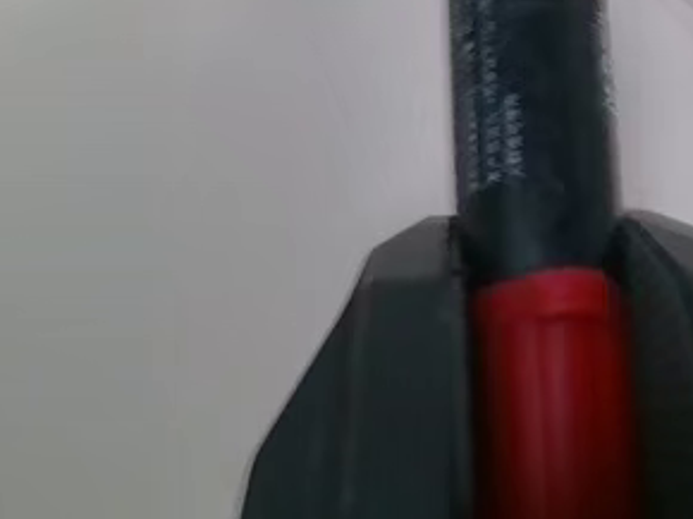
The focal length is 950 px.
Question: Find the depth of pixel <691, 63>.
A: 5 cm
B: 21 cm
C: 42 cm
D: 10 cm
Answer: B

Question: What's the camera depth reading for pixel <653, 235>?
A: 57 cm
B: 30 cm
C: 8 cm
D: 16 cm
Answer: C

Question: Please determine whether pixel <302, 398> is closer to the camera than pixel <524, 127>.
A: No
B: Yes
Answer: B

Question: From the camera's point of view, is pixel <378, 429> or pixel <503, 278> farther away?
A: pixel <378, 429>
B: pixel <503, 278>
Answer: B

Question: depth from camera for pixel <555, 462>
A: 14 cm
B: 8 cm
Answer: B

Question: Distance, pixel <691, 63> to pixel <503, 278>?
A: 14 cm
B: 7 cm
Answer: A

